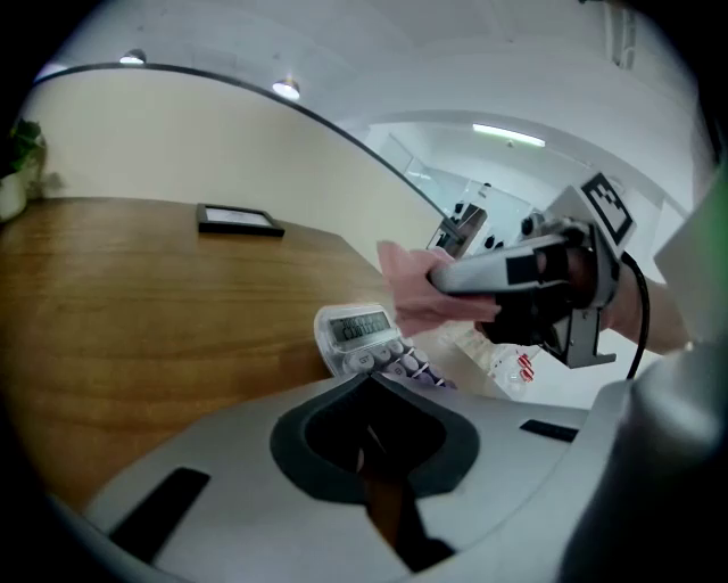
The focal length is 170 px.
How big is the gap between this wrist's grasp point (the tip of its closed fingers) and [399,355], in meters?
0.043

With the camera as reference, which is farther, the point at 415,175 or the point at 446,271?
the point at 415,175

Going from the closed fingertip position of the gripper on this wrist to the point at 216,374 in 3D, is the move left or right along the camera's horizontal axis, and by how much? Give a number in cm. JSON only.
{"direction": "left", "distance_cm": 11.0}

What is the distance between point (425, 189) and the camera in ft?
11.102

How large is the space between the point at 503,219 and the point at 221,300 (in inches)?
141.60

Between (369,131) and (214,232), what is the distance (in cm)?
341.5

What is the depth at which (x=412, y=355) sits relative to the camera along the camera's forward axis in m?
0.154

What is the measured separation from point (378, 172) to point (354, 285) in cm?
39.6

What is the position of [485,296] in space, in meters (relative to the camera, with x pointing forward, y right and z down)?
(0.113, 0.089, 0.005)

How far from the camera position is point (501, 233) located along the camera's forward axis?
2.443 metres

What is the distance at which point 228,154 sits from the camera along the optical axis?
237 mm

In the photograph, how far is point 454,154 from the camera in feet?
9.089

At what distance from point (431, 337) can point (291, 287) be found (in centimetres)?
22.4

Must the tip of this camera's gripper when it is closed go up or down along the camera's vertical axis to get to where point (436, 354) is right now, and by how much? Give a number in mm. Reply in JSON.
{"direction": "down", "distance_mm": 40}

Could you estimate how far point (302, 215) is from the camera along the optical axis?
422mm

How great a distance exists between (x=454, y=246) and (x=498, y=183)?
2.509 meters

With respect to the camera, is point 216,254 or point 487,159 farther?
point 487,159

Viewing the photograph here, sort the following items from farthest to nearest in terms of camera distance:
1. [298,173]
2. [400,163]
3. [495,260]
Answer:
[400,163] → [298,173] → [495,260]

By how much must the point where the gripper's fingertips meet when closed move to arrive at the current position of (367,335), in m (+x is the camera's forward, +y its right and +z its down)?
(0.054, -0.006, -0.009)

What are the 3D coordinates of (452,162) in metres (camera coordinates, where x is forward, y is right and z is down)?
(2.850, 1.769, -2.637)

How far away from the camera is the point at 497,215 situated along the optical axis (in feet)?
8.068

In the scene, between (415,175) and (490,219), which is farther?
(415,175)

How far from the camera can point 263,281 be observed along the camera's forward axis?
18.9 centimetres

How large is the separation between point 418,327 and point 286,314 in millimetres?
130

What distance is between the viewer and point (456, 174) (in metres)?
2.879

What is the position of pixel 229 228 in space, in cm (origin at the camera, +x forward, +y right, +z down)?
(23.1, -22.6, -10.2)

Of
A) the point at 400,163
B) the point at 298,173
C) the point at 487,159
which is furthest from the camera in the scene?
the point at 400,163
